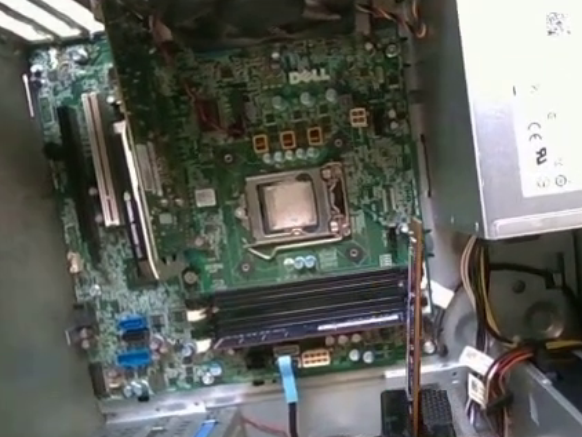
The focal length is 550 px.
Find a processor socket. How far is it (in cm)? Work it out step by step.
Pixel: (294, 207)
Endpoints: (246, 214), (345, 199)
Size in the image = √((345 − 246)² + (214 − 199)²) = 100 px
True size ≈ 6.8 cm
Distance from the camera = focal length × true size / size in the image = 550 × 6.8 / 100 = 37.4 cm
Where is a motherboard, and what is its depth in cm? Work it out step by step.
Pixel: (236, 184)
Endpoints: (59, 209), (413, 164)
Size in the image = √((413 − 59)² + (209 − 164)²) = 357 px
True size ≈ 24.4 cm
Distance from the camera = focal length × true size / size in the image = 550 × 24.4 / 357 = 37.6 cm
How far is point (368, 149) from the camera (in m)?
0.370
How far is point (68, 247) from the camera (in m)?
0.372
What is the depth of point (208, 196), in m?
0.371
